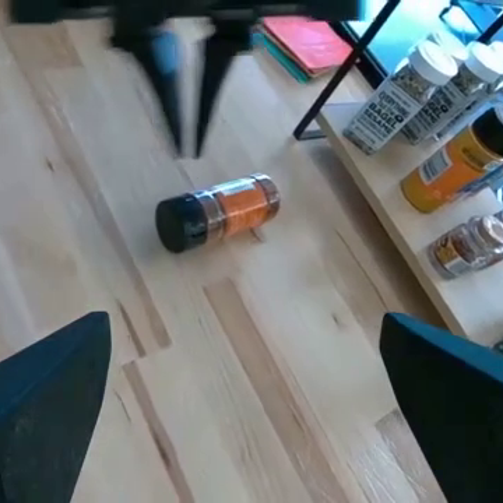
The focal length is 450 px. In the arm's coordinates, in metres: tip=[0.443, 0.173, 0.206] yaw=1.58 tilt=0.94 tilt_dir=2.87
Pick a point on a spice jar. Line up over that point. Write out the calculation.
Spice jar: at (204, 215)
Where the gripper would land: (101, 445)
Offset right in the image ≈ 0.052 m
Offset up in the image ≈ 0.161 m
Image right, in the arm's axes = (cos(yaw), sin(yaw)) = (cos(1.58), sin(1.58)) = (-0.009, 1.000)
Image up, in the arm's axes = (-sin(yaw), cos(yaw)) = (-1.000, -0.009)
Move = offset right × image right + offset up × image up = 0.052 × (-0.009, 1.000) + 0.161 × (-1.000, -0.009) = (-0.161, 0.051) m
New position = tip + move = (0.443, 0.173) + (-0.161, 0.051) = (0.282, 0.224) m
Length of the move = √((-0.161)² + 0.051²) = 0.169 m
Lined up to begin with (within 0.02 m)? 0.169 ≥ 0.02, so no
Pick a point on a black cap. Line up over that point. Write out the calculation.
Black cap: at (502, 130)
Where the gripper would land: (101, 445)
Offset right in the image ≈ 0.288 m
Offset up in the image ≈ 0.245 m
Image right, in the arm's axes = (cos(yaw), sin(yaw)) = (cos(1.58), sin(1.58)) = (-0.009, 1.000)
Image up, in the arm's axes = (-sin(yaw), cos(yaw)) = (-1.000, -0.009)
Move = offset right × image right + offset up × image up = 0.288 × (-0.009, 1.000) + 0.245 × (-1.000, -0.009) = (-0.248, 0.286) m
New position = tip + move = (0.443, 0.173) + (-0.248, 0.286) = (0.195, 0.459) m
Length of the move = √((-0.248)² + 0.286²) = 0.379 m
Lined up to begin with (within 0.02 m)? 0.379 ≥ 0.02, so no
